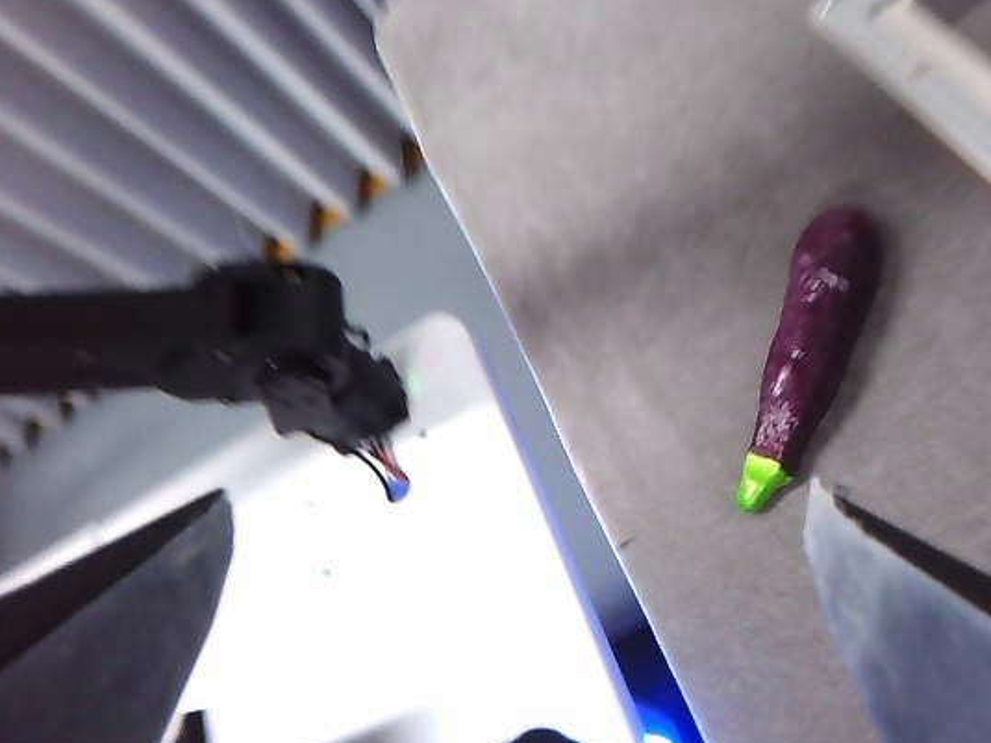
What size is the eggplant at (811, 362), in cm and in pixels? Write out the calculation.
True size ≈ 15.1 cm
Endpoints: (779, 490), (851, 208)
Size in pixels = √((851 - 779)² + (490 - 208)²) = 291 px
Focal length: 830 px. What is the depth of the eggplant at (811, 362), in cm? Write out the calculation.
Depth = focal length · true size / size in pixels = 830 · 15.1 / 291 = 43.1 cm
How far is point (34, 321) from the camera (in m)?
0.386
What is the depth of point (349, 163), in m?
1.730
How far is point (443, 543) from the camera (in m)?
0.498
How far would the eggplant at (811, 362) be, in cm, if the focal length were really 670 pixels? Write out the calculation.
Depth = focal length · true size / size in pixels = 670 · 15.1 / 291 = 34.8 cm
